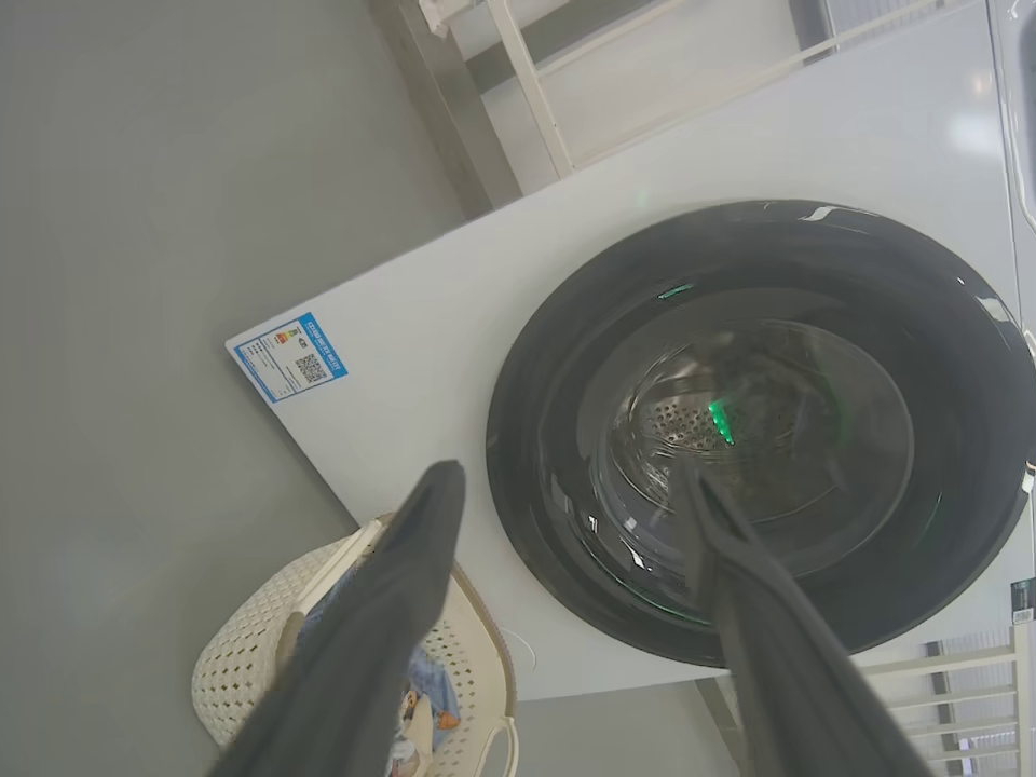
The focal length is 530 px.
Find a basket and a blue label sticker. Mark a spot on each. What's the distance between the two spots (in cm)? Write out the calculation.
Basket: at (248, 651), depth ≈ 41.9 cm
Blue label sticker: at (291, 359), depth ≈ 51.2 cm
Offset in the image plane ≈ 24.2 cm
Depth offset = 51.2 - 41.9 = 9.3 cm
Total distance = sqrt(offset in the image plane^2 + depth offset^2) = sqrt(24.2^2 + 9.3^2) = 25.9 cm
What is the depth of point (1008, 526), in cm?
44.7
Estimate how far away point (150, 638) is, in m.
0.43
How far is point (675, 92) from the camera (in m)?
1.16
